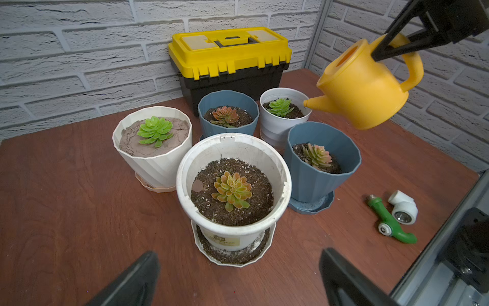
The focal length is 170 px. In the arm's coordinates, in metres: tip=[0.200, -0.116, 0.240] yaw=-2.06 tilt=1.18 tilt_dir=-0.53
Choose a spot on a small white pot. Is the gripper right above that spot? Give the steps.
Small white pot: pixel (155, 169)
Where the gripper would land: (225, 294)
Error right in the image ≈ -0.137 m
Error up in the image ≈ 0.160 m
Image right, in the arm's axes = (cos(yaw), sin(yaw)) = (cos(-2.06), sin(-2.06)) = (-0.470, -0.883)
Image up, in the arm's axes = (-sin(yaw), cos(yaw)) = (0.883, -0.470)
Move = error right · image right + error up · image up = -0.137 · (-0.470, -0.883) + 0.160 · (0.883, -0.470) = (0.206, 0.046) m
Goal = tip + move = (0.200, -0.116) + (0.206, 0.046) = (0.406, -0.070) m
Distance to move = √(0.206² + 0.046²) = 0.211 m
Lined up (within 0.02 m)? 0.211 ≥ 0.02, so no
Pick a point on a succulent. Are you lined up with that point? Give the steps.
Succulent: pixel (233, 188)
Where the gripper would land: (225, 294)
Error right in the image ≈ 0.001 m
Error up in the image ≈ 0.116 m
Image right, in the arm's axes = (cos(yaw), sin(yaw)) = (cos(-2.06), sin(-2.06)) = (-0.470, -0.883)
Image up, in the arm's axes = (-sin(yaw), cos(yaw)) = (0.883, -0.470)
Move = error right · image right + error up · image up = 0.001 · (-0.470, -0.883) + 0.116 · (0.883, -0.470) = (0.102, -0.055) m
Goal = tip + move = (0.200, -0.116) + (0.102, -0.055) = (0.302, -0.171) m
Distance to move = √(0.102² + (-0.055)²) = 0.116 m
Lined up (within 0.02 m)? 0.116 ≥ 0.02, so no
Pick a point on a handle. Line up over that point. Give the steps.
Handle: pixel (411, 58)
Where the gripper would land: (225, 294)
Error right in the image ≈ 0.250 m
Error up in the image ≈ 0.247 m
Image right, in the arm's axes = (cos(yaw), sin(yaw)) = (cos(-2.06), sin(-2.06)) = (-0.470, -0.883)
Image up, in the arm's axes = (-sin(yaw), cos(yaw)) = (0.883, -0.470)
Move = error right · image right + error up · image up = 0.250 · (-0.470, -0.883) + 0.247 · (0.883, -0.470) = (0.101, -0.337) m
Goal = tip + move = (0.200, -0.116) + (0.101, -0.337) = (0.301, -0.453) m
Distance to move = √(0.101² + (-0.337)²) = 0.352 m
Lined up before moving (within 0.02 m)? 0.352 ≥ 0.02, so no
